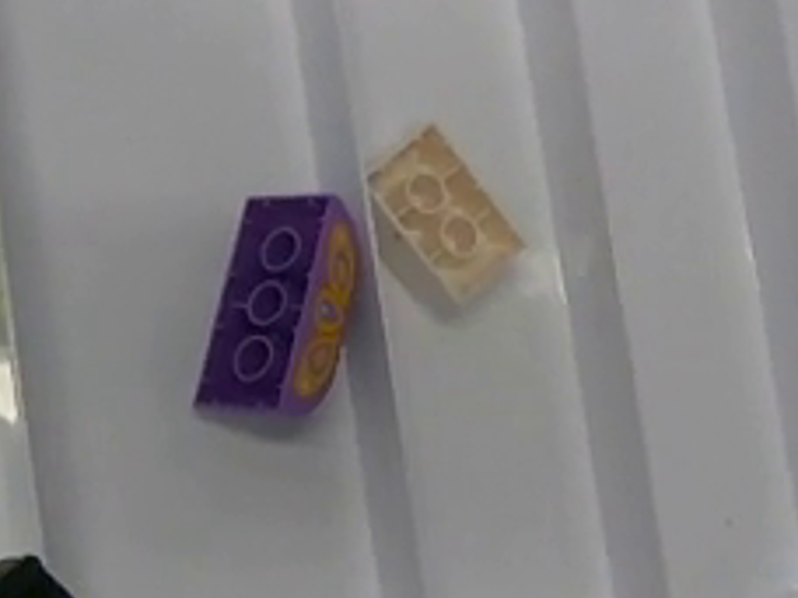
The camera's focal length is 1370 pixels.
Question: Taking horizontal pixel position as a number rising toward the right, does the purple lego at (292, 274) score higher than the tan lego at (425, 187)?
Answer: no

Question: Which side edge of the image is the purple lego at (292, 274) not nearer to than the tan lego at (425, 187), right or left?
Answer: right

